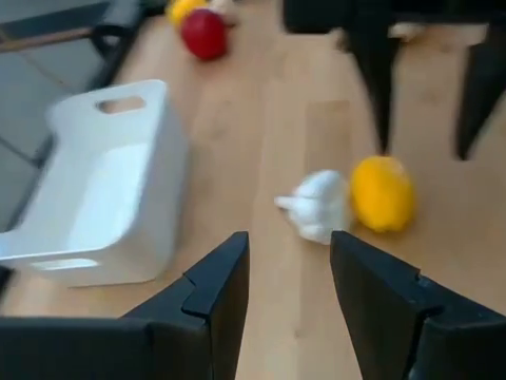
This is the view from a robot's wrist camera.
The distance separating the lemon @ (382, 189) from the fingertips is 0.179 m.
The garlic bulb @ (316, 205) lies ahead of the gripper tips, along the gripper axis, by 0.147 m.
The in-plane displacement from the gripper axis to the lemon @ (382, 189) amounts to 0.084 m right and 0.032 m down.
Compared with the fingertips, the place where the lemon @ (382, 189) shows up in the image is higher.
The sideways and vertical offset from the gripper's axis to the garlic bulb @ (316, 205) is 0.033 m right and 0.043 m down.
